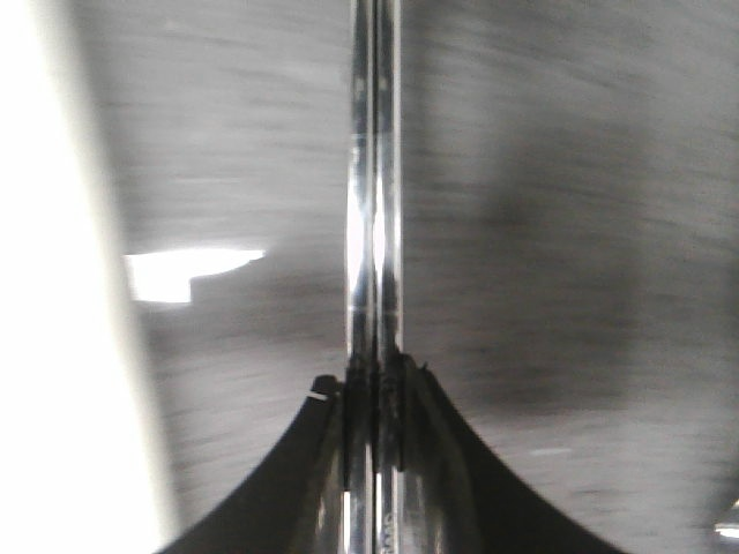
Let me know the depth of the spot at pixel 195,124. 132 mm
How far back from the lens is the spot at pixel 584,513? 157 mm
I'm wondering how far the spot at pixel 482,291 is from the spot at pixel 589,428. 48 mm
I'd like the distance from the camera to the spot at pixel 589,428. 151 mm
